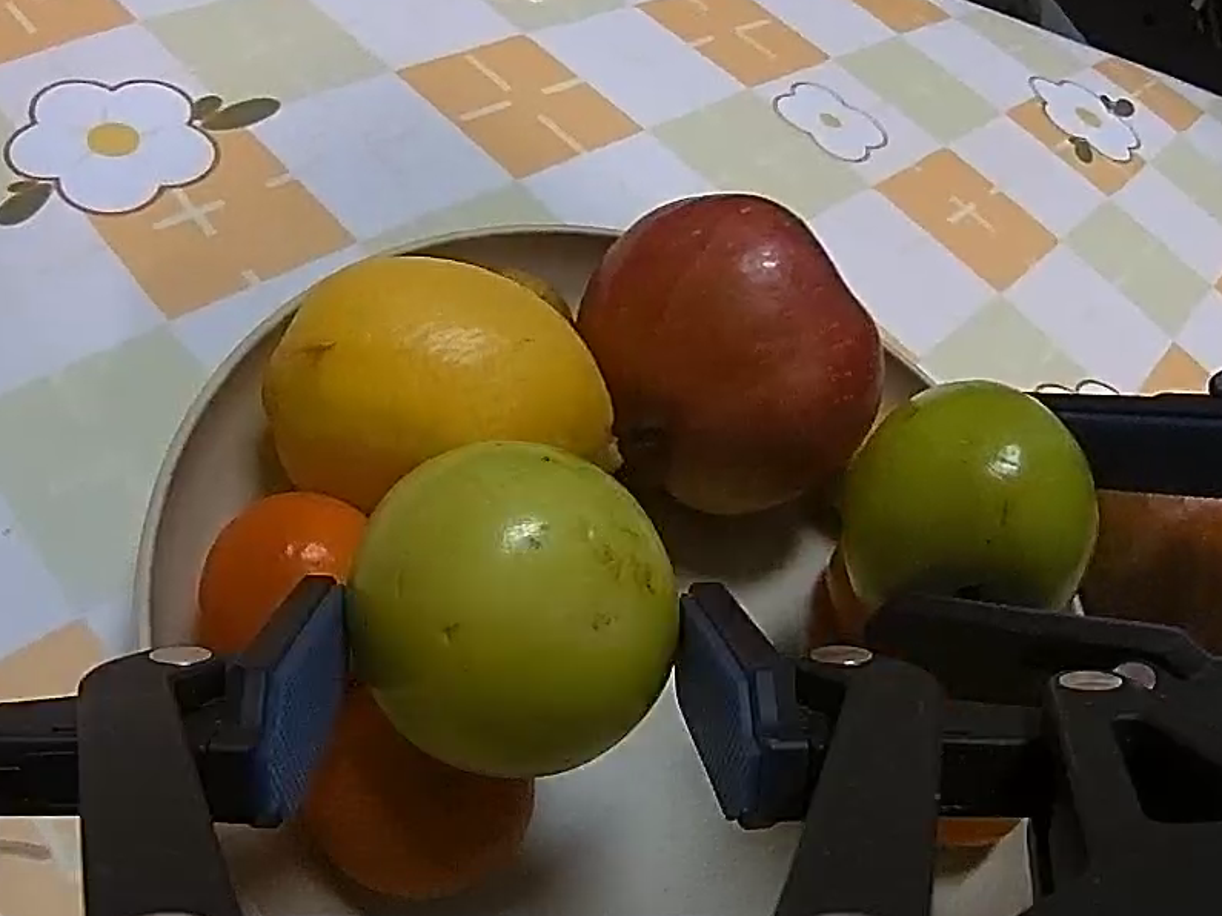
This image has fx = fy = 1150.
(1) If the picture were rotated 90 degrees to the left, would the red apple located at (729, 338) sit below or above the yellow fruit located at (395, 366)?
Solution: above
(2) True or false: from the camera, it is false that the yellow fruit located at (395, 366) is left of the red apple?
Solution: false
